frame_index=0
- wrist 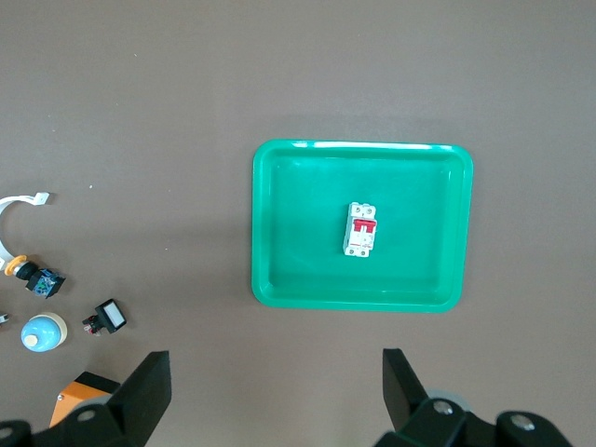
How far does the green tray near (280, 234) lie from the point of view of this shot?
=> ~589mm
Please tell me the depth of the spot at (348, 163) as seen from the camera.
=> ~570mm
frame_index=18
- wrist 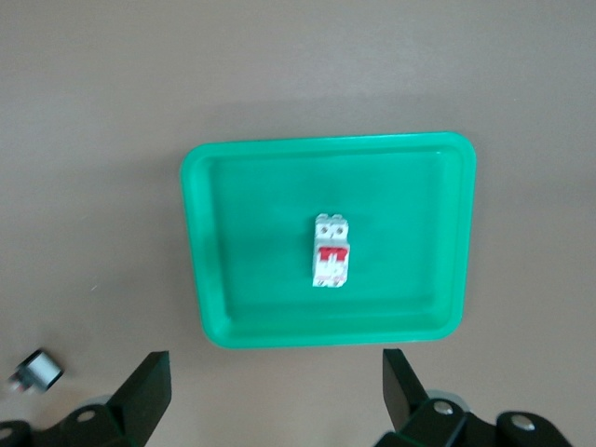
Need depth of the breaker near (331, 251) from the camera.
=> ~391mm
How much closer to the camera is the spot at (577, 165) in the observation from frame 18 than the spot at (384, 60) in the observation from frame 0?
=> 117mm
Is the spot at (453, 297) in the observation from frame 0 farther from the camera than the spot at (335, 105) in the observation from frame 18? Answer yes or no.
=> Yes
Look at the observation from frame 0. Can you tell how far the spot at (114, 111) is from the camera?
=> ~568mm
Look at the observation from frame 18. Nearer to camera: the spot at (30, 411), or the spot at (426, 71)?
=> The spot at (426, 71)
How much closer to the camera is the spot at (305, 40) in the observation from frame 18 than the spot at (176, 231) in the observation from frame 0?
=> 201mm
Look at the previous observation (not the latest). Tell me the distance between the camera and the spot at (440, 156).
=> ~549mm
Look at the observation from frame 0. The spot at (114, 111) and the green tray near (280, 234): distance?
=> ~329mm
